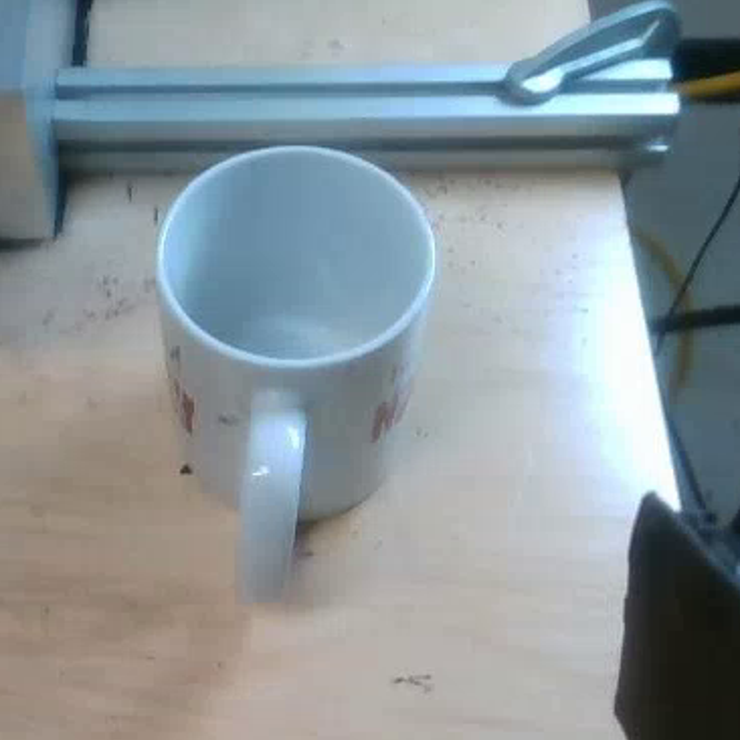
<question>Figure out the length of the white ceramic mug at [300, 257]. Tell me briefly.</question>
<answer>Roughly 122 millimetres.</answer>
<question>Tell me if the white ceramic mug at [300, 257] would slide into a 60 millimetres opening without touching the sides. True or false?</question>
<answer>false</answer>
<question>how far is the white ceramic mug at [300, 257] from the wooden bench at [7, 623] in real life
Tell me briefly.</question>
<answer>My estimate is 153 millimetres.</answer>
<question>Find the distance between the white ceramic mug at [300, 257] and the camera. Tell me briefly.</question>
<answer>Maybe 410 millimetres.</answer>
